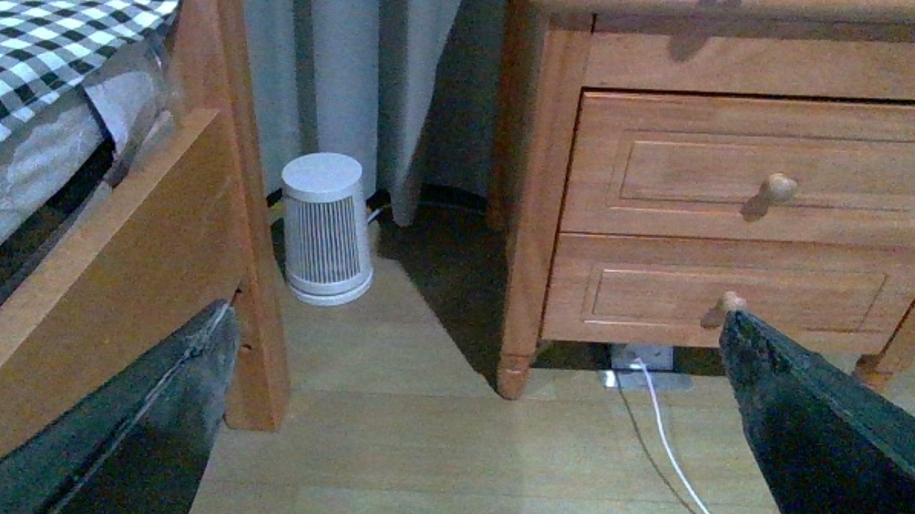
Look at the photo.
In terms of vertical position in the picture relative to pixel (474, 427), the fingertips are further up.
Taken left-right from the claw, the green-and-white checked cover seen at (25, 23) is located 0.232 m left.
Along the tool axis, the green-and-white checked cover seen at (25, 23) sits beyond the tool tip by 0.266 m.
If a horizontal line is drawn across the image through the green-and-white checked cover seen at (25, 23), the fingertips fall below it.
